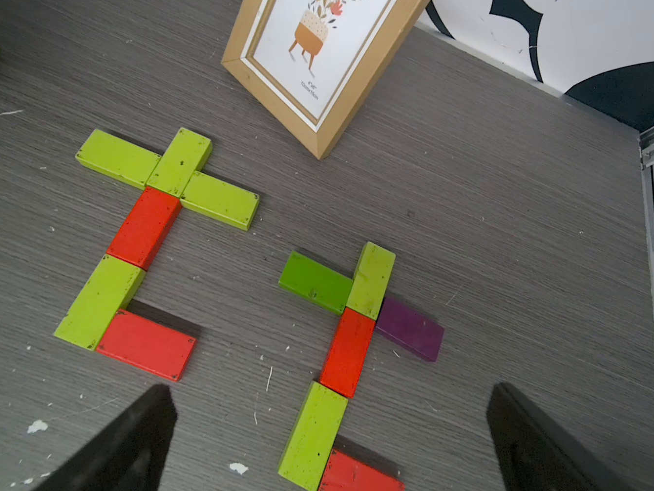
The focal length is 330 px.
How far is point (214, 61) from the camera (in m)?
0.356
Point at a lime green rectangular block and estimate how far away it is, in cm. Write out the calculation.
Position in the image: (183, 159)
Edges: (164, 191), (199, 134)
Size in the image = √((199 - 164)² + (191 - 134)²) = 67 px
Physical size ≈ 5.7 cm
Depth = focal length · physical size / size in the image = 330 · 5.7 / 67 = 28.1 cm
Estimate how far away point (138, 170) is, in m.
0.282
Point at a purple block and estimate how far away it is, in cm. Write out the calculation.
Position in the image: (408, 328)
Edges: (380, 312), (440, 346)
Size in the image = √((440 - 380)² + (346 - 312)²) = 69 px
Physical size ≈ 5.9 cm
Depth = focal length · physical size / size in the image = 330 · 5.9 / 69 = 28.2 cm
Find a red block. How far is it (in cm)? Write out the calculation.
Position in the image: (137, 342)
Edges: (107, 330), (187, 360)
Size in the image = √((187 - 107)² + (360 - 330)²) = 85 px
Physical size ≈ 6.0 cm
Depth = focal length · physical size / size in the image = 330 · 6.0 / 85 = 23.3 cm
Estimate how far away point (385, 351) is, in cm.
28.1
